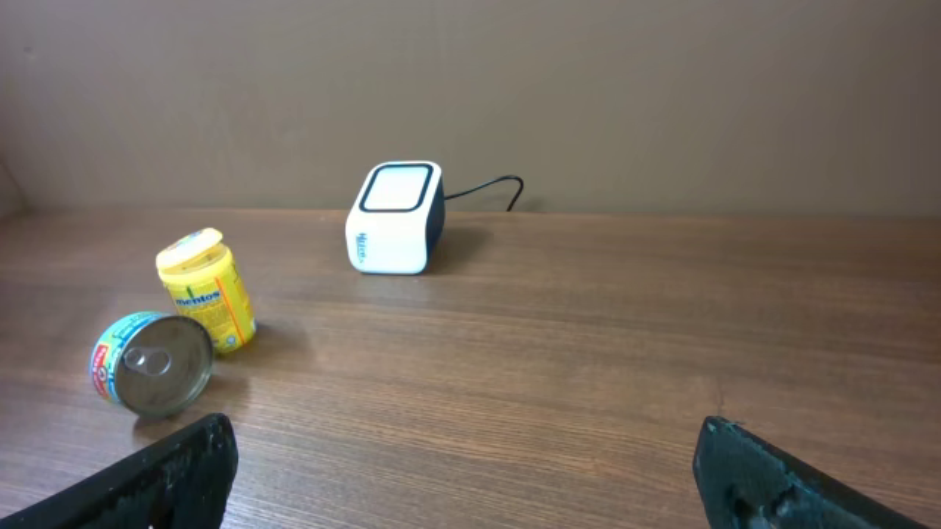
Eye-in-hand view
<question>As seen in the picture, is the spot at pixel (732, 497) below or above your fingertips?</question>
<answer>Below.</answer>
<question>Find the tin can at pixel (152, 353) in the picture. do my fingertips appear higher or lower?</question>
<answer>Lower.</answer>
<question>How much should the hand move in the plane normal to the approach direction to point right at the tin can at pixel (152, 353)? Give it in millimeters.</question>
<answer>Left 225 millimeters, then down 127 millimeters.</answer>
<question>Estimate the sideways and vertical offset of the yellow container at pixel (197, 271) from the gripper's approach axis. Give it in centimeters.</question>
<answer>Left 21.8 centimeters, then down 9.3 centimeters.</answer>
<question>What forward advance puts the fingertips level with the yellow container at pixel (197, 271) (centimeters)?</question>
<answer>27.1 centimeters.</answer>
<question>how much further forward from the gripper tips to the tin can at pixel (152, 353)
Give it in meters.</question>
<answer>0.206 meters.</answer>
